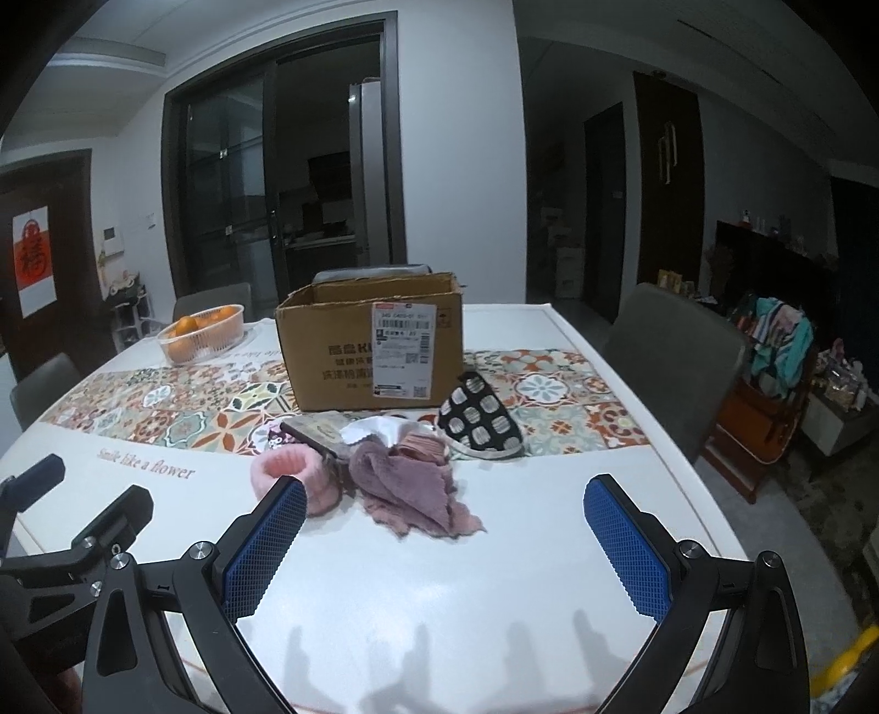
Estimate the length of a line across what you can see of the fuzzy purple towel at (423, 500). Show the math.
Actual size ≈ 11.8 cm
Endpoints: (351, 477), (478, 518)
Size in the image = √((478 - 351)² + (518 - 477)²) = 133 px
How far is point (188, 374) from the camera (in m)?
0.583
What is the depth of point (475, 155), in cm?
133.1
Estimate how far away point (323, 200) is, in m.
3.300
